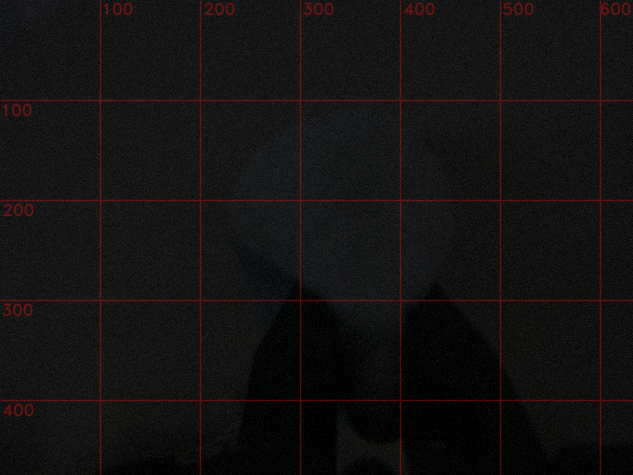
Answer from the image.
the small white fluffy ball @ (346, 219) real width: 0.053 m
